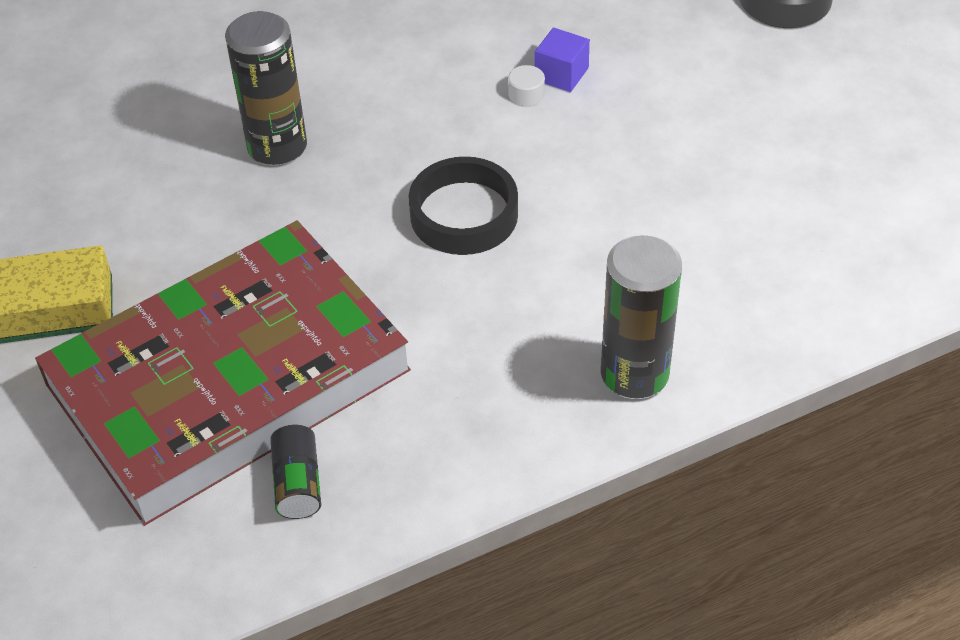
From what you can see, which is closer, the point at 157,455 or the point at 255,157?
the point at 157,455

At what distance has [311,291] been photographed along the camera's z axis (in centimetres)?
120.3

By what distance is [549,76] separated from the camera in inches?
54.74

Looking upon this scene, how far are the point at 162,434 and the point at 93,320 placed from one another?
5.90 inches

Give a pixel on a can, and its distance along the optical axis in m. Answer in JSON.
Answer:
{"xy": [267, 87], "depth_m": 1.269}

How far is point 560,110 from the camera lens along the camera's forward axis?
4.524 feet

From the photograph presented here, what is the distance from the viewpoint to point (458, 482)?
44.44 inches

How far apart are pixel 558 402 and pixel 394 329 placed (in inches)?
5.40

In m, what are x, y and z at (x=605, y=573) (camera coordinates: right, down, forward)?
(0.155, 0.314, 1.904)

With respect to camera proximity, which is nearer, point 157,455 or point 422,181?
point 157,455

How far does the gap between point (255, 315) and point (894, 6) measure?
693mm

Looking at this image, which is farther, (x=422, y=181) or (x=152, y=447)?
(x=422, y=181)

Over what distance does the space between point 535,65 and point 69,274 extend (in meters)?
0.456

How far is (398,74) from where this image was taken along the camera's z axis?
1.415m

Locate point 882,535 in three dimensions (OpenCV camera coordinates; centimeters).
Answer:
(50.5, 27.0, 192.8)

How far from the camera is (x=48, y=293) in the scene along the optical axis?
120.6cm

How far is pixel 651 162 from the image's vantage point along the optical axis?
1334mm

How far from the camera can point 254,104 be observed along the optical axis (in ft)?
4.213
